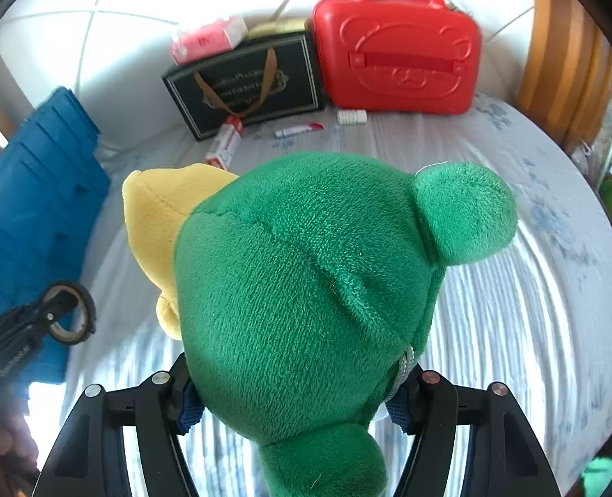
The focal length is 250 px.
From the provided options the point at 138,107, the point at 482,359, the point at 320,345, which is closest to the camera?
the point at 320,345

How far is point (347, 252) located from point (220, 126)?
1.659ft

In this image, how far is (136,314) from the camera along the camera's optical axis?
304 mm

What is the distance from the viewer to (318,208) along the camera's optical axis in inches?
2.59

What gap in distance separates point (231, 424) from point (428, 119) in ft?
1.733

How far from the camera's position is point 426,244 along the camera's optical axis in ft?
0.236

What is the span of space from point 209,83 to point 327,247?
1.520 feet

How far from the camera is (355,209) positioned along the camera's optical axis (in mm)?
66

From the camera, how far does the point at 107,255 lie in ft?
1.223

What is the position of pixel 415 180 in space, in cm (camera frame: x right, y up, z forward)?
(3.6, 2.2, 7.5)

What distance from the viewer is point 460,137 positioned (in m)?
0.370

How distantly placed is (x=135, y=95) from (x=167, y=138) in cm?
15.8

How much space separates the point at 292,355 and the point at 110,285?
435 millimetres

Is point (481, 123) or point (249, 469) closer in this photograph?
point (249, 469)

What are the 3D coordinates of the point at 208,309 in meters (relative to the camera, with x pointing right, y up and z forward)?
(-0.028, -0.018, 0.068)

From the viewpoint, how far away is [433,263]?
73 millimetres

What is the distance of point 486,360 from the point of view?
207 mm

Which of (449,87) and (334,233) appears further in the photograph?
(449,87)

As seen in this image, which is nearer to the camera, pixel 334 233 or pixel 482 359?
pixel 334 233

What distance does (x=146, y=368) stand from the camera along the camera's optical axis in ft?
0.858

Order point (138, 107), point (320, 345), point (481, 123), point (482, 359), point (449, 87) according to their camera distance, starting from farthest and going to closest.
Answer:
point (138, 107) → point (481, 123) → point (449, 87) → point (482, 359) → point (320, 345)

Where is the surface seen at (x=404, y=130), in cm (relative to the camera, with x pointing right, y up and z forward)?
(17.8, 21.3, 39.4)

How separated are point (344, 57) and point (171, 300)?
420mm
